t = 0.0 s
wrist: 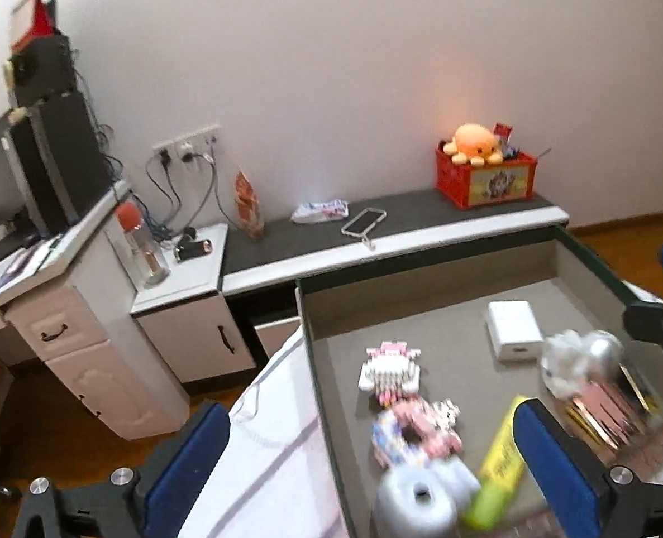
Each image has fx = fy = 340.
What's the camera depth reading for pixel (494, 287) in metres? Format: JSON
{"estimate_m": 0.325}
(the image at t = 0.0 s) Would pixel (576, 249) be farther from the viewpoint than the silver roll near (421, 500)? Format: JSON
{"estimate": true}
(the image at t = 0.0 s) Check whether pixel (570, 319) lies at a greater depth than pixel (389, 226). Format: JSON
{"estimate": false}
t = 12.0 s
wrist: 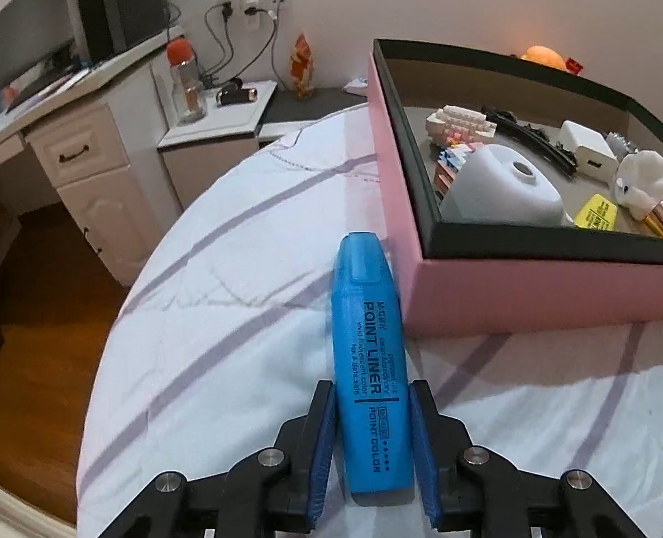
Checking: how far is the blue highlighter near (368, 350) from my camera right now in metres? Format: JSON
{"estimate_m": 0.109}
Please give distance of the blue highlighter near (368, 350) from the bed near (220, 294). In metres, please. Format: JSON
{"estimate_m": 0.074}
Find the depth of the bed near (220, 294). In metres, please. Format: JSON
{"estimate_m": 0.148}
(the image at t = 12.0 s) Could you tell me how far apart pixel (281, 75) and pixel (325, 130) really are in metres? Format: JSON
{"estimate_m": 1.021}
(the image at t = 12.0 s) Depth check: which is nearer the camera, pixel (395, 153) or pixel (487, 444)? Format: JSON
{"estimate": "pixel (487, 444)"}
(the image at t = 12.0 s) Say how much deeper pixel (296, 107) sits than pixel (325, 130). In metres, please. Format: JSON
{"estimate_m": 0.746}
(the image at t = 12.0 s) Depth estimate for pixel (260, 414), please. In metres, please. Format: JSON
{"estimate_m": 0.112}
